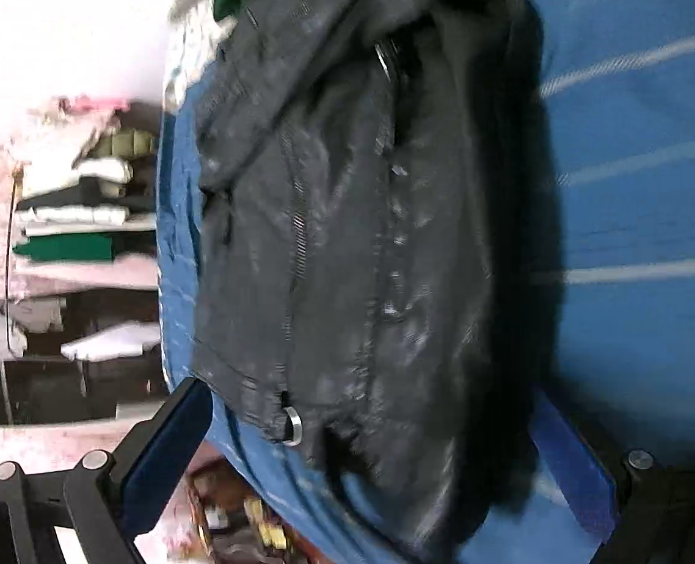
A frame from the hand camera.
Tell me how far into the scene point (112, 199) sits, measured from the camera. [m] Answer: 1.560 m
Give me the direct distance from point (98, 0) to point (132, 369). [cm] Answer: 268.5 cm
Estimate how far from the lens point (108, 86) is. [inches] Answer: 55.2 in
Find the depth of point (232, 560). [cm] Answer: 158.0 cm
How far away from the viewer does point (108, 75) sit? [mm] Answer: 1321 mm
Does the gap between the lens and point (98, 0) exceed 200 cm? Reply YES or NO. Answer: NO
